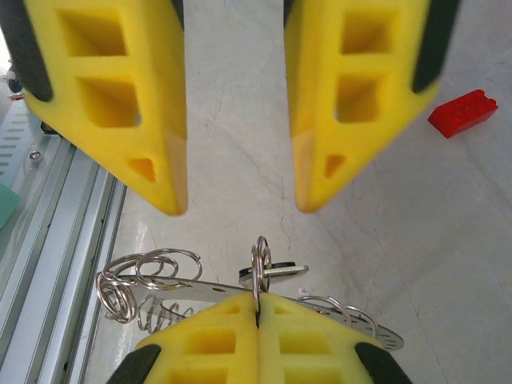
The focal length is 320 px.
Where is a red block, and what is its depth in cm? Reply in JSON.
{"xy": [461, 114], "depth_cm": 33.1}
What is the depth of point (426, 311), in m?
0.252
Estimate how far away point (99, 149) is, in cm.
6.4
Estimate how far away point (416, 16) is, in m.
0.057
